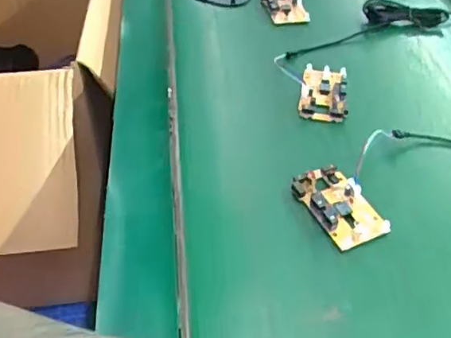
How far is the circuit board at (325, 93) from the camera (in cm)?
55.7
